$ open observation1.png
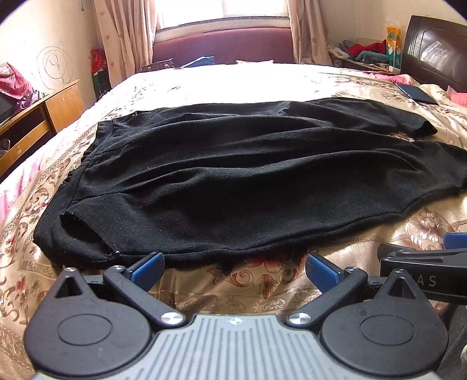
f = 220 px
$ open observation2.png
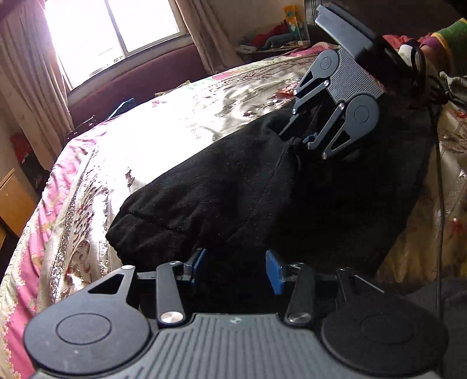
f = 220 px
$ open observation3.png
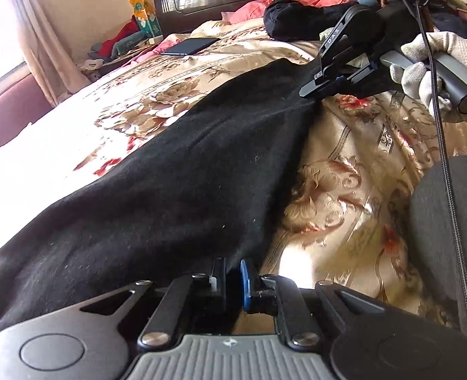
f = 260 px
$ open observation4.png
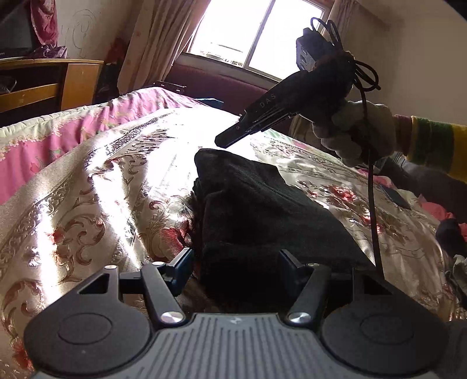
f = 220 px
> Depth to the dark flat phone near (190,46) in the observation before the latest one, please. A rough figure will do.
The dark flat phone near (190,46) in the observation before the latest one sits about 86 cm away.
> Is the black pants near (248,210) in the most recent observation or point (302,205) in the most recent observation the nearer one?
That's the black pants near (248,210) in the most recent observation.
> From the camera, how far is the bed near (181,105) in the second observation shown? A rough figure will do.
About 69 cm from the camera.
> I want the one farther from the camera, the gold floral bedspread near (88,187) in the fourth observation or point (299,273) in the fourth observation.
The gold floral bedspread near (88,187) in the fourth observation, I'd say.
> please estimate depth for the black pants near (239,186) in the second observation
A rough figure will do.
Around 23 cm.
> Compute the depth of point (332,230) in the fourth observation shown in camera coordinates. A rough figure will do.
24 cm or so.
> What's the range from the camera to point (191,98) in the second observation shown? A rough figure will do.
72 cm or so.
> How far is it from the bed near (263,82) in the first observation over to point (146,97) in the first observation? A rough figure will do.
They're about 40 cm apart.
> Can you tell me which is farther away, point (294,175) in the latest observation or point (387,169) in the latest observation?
My answer is point (387,169) in the latest observation.
